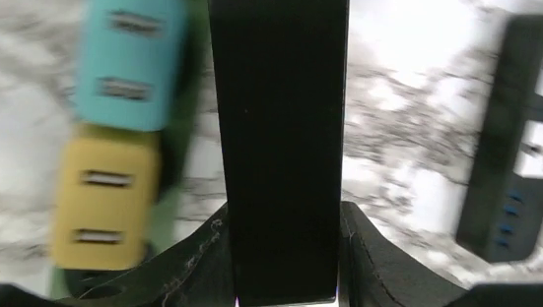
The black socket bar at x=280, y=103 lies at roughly 10 centimetres from the camera.
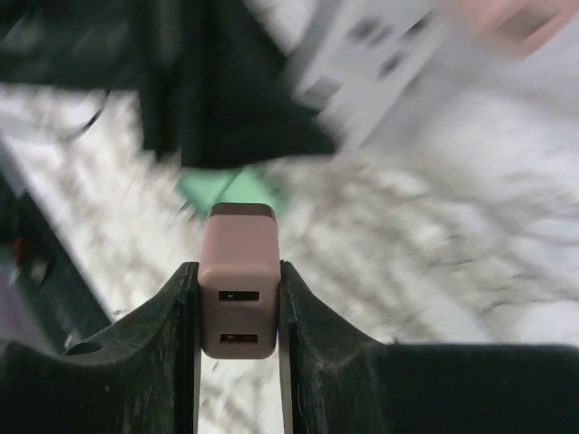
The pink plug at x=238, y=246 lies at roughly 13 centimetres from the camera.
